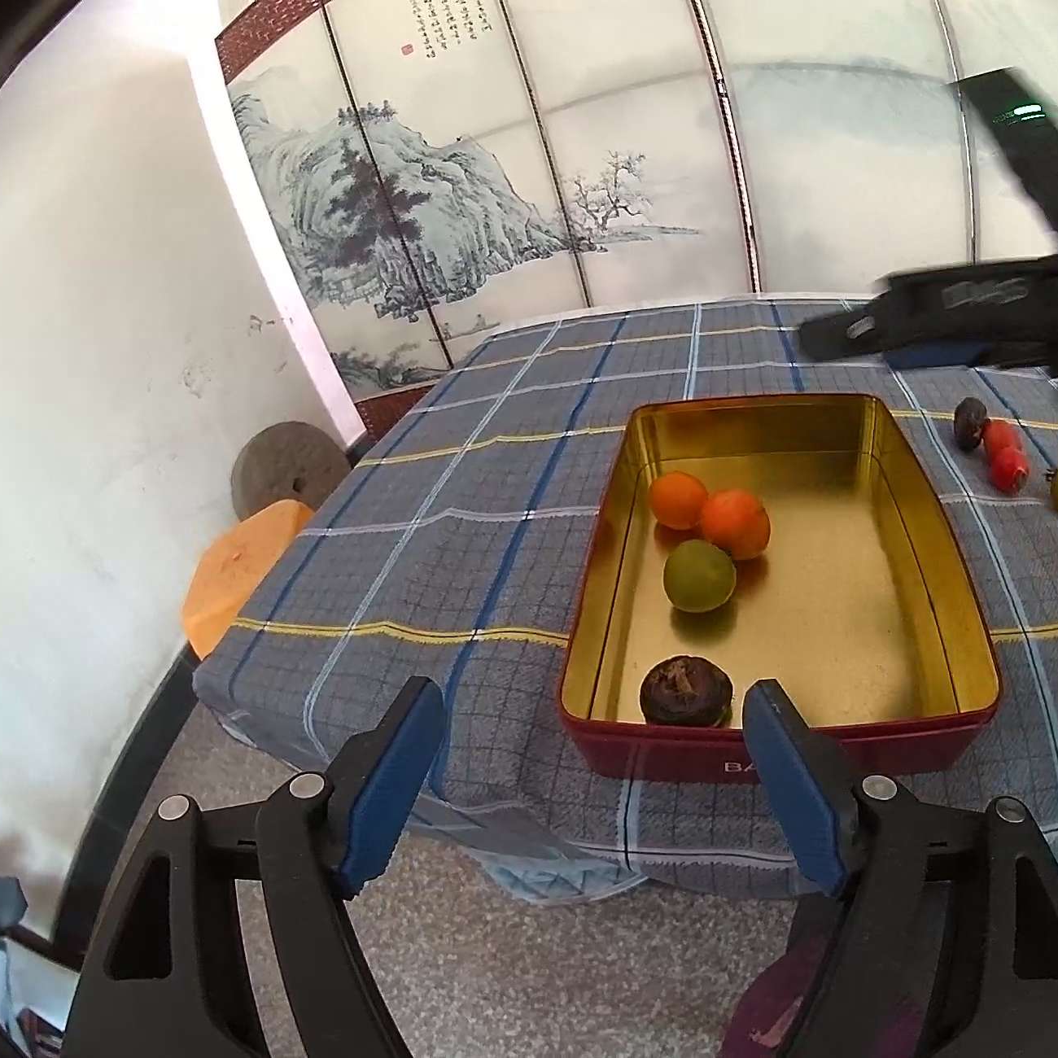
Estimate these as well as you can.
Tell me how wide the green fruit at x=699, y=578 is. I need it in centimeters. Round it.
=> 4
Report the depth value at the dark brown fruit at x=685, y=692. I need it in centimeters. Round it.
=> 20
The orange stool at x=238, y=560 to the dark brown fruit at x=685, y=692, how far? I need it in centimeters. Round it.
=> 89
